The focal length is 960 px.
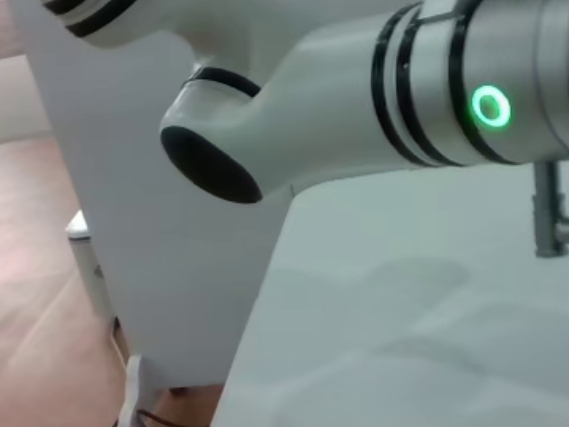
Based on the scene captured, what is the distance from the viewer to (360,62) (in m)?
0.299

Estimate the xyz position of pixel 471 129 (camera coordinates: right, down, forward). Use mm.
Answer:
(53, -24, 270)

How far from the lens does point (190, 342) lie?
59.22 inches

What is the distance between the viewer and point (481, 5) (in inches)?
10.54

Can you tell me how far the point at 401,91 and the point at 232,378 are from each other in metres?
0.206

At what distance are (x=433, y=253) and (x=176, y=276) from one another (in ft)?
3.185

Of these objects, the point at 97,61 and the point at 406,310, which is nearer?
the point at 406,310

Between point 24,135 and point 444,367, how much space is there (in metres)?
2.591

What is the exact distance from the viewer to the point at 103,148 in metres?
1.365

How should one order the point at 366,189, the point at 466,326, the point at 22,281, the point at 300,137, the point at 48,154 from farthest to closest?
the point at 48,154, the point at 22,281, the point at 366,189, the point at 466,326, the point at 300,137

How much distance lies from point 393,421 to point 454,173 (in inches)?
9.76

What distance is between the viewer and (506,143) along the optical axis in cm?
26.6

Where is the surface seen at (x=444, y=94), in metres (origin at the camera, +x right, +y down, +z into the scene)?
(0.045, -0.034, 0.271)

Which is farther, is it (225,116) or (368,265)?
(368,265)

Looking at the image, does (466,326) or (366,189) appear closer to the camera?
(466,326)

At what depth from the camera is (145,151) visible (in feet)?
4.446

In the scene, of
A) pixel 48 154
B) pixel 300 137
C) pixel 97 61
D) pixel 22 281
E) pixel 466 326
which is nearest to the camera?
pixel 300 137

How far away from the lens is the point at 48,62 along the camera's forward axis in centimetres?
131.0

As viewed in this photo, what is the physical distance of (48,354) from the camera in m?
1.735

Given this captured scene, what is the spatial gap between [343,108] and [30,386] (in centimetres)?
145.3

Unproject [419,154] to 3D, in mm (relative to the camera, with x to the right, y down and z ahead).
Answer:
(42, -18, 297)

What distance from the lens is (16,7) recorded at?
129.5 cm

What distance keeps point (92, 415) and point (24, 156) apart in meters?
1.371
